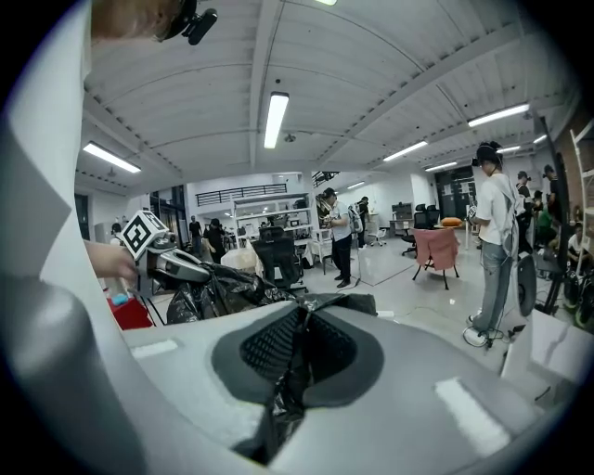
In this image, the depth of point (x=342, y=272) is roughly 7.7 feet.
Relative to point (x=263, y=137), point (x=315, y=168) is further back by 4.9 feet.
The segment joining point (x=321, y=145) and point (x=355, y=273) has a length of 9.9 feet.
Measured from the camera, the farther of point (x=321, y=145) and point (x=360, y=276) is point (x=321, y=145).
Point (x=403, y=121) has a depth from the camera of 6.6 feet.
